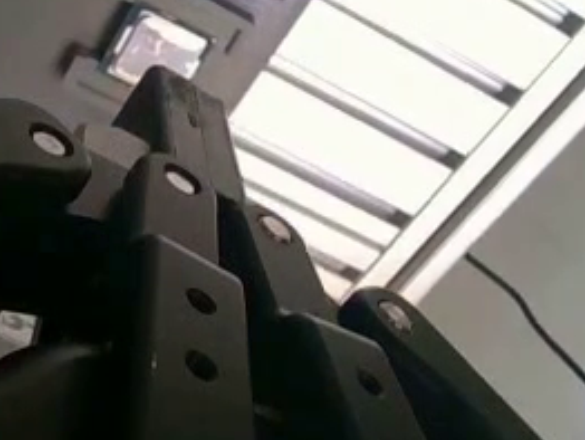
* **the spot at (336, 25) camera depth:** 0.38 meters
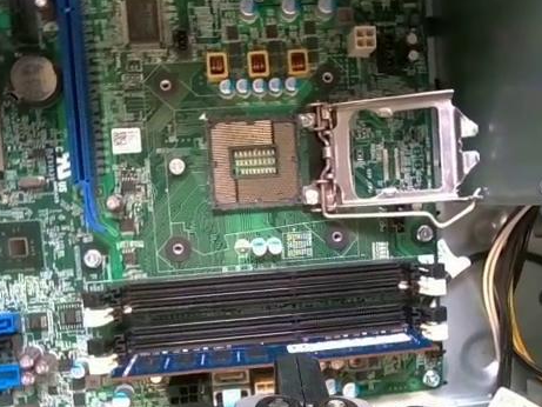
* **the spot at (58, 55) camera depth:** 0.21 meters
